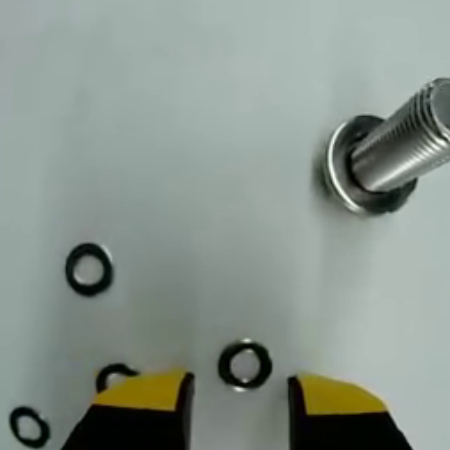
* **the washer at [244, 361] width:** 2 cm
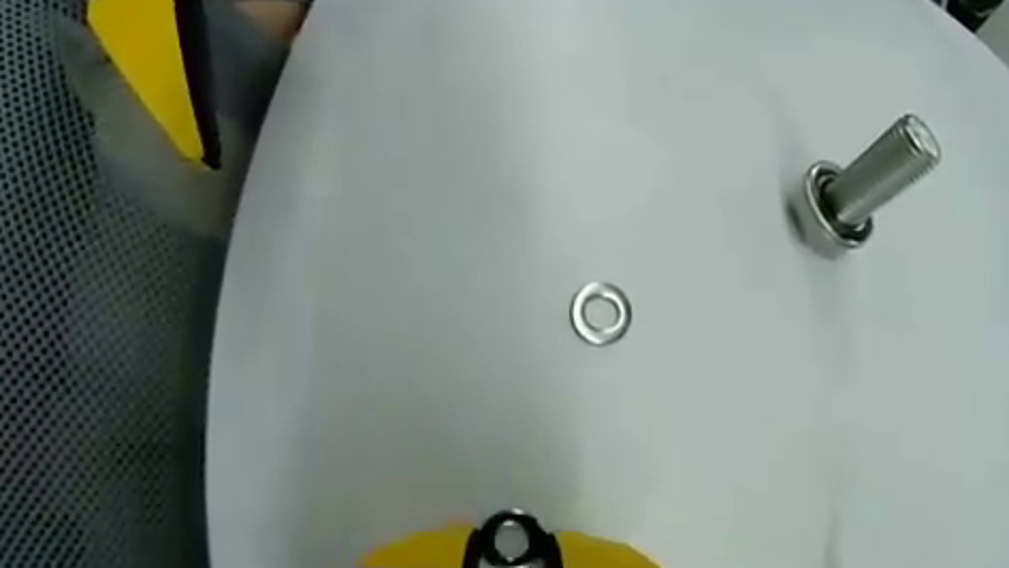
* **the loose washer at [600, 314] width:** 2 cm
